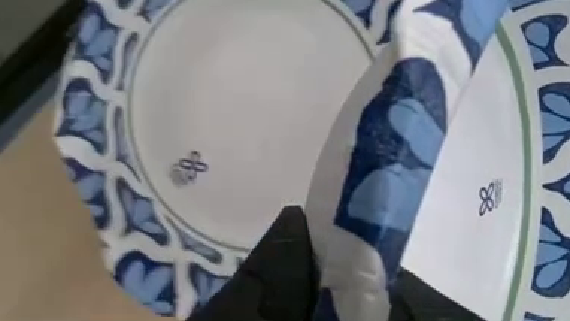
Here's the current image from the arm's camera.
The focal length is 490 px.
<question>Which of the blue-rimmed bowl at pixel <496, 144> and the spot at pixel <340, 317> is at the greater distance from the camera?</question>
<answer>The blue-rimmed bowl at pixel <496, 144> is more distant.</answer>
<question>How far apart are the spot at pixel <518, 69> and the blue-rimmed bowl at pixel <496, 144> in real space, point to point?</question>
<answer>I get 2.8 centimetres.</answer>
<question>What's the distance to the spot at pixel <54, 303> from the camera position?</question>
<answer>About 18.8 centimetres.</answer>
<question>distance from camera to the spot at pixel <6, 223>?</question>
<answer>Roughly 18.1 centimetres from the viewpoint.</answer>
